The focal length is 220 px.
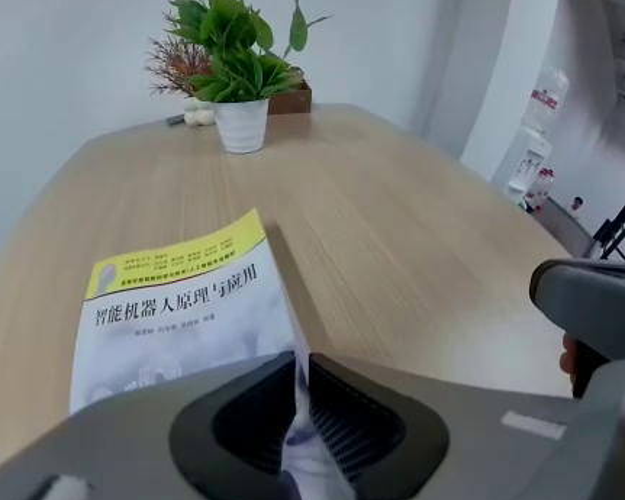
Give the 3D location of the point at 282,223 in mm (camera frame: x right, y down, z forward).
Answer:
(-36, -31, 257)

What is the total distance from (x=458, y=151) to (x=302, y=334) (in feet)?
4.128

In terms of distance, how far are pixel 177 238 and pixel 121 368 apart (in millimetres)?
152

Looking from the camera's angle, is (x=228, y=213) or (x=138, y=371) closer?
(x=138, y=371)

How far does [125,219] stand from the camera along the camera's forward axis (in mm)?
240

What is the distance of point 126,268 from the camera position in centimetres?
17.1

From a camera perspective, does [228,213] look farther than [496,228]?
No

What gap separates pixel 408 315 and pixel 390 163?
1.091ft

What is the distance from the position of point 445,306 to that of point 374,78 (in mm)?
1000

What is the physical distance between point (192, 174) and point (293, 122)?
1.166 ft

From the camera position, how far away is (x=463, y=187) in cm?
38.3

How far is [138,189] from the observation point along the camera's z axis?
0.959ft

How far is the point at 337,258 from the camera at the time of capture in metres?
0.227

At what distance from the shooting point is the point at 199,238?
229 mm

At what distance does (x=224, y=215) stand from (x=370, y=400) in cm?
25.4

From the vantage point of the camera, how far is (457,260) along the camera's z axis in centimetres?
24.2

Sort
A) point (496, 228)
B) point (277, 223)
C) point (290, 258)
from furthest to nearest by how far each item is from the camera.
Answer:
point (496, 228) > point (277, 223) > point (290, 258)

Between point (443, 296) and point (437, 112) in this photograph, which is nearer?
point (443, 296)

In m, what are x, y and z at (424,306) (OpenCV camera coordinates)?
(0.107, 0.054, 0.195)

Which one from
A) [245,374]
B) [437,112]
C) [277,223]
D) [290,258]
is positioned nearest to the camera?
[245,374]

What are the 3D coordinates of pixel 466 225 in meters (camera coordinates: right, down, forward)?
(0.232, -0.037, 0.294)

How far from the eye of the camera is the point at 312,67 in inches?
26.61

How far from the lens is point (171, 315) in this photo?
15.1 centimetres
